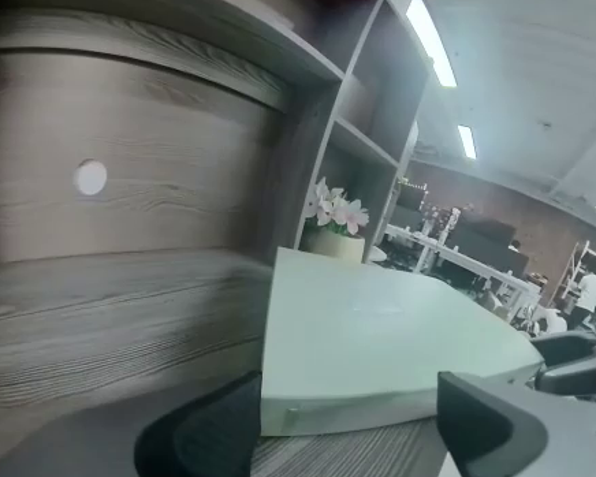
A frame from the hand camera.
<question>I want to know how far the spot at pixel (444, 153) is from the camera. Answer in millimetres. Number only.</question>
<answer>3997</answer>
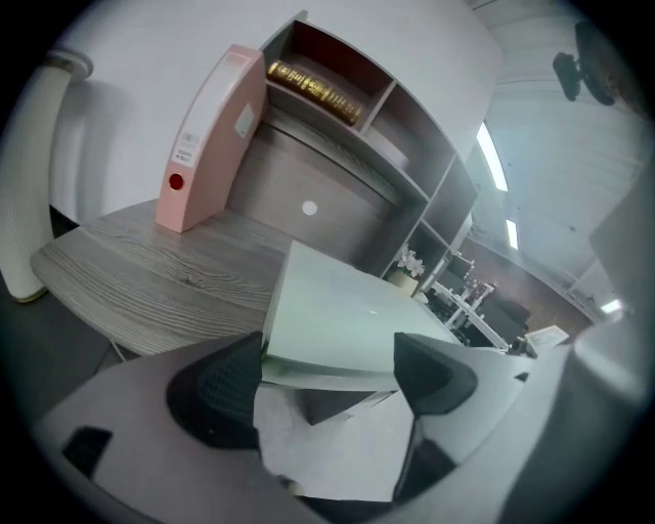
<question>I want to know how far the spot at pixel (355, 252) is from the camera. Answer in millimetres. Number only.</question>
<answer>621</answer>
